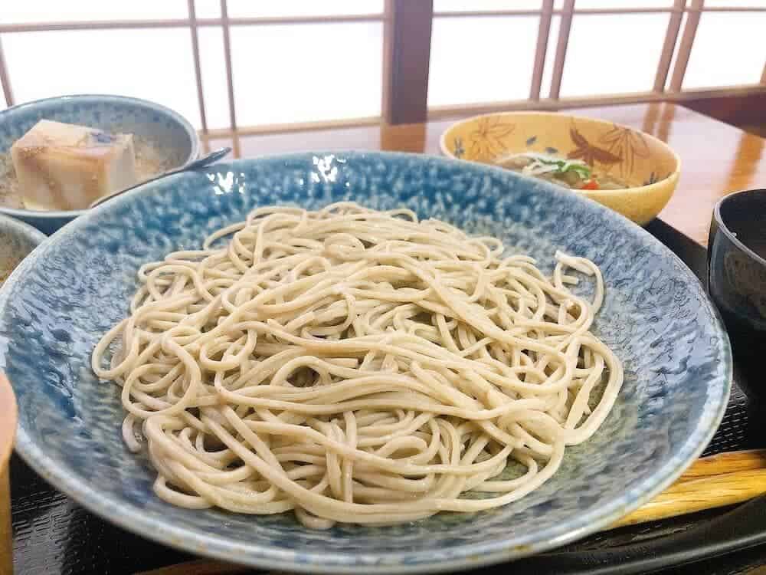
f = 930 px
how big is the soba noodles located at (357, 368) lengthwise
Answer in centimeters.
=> About 19.6 centimeters.
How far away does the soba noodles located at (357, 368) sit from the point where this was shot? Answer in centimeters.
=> About 34.2 centimeters.
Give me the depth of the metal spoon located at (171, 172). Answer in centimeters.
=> About 41.3 centimeters.
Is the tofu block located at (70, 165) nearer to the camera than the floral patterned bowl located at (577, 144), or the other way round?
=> The tofu block.
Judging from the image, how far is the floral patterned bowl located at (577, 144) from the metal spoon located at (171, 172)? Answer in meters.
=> About 0.228 meters.
